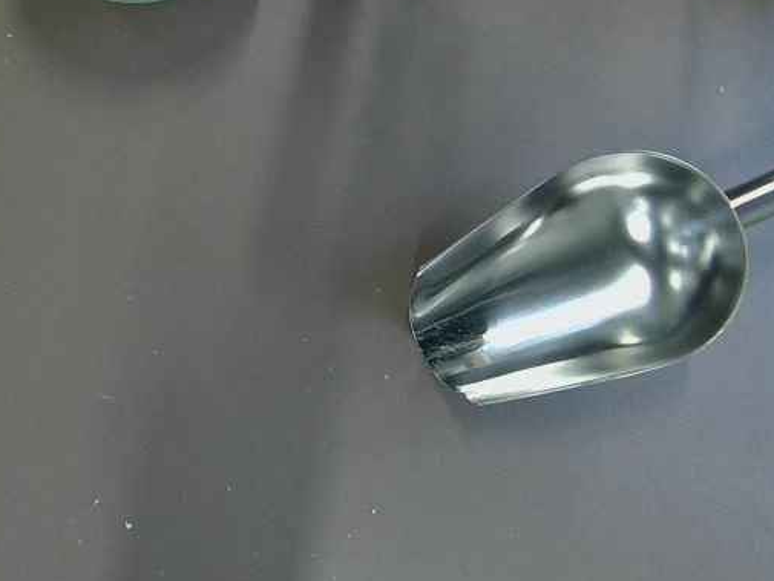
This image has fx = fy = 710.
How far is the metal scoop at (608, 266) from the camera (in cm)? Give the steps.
Real span ≈ 15.4 cm
Edges: (408, 310), (745, 237)
Span in the image = √((745 − 408)² + (310 − 237)²) = 345 px
Depth = focal length × real span / span in the image = 710 × 15.4 / 345 = 31.7 cm
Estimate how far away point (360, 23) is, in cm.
37.5
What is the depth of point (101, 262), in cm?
36.2
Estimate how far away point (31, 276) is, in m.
0.362
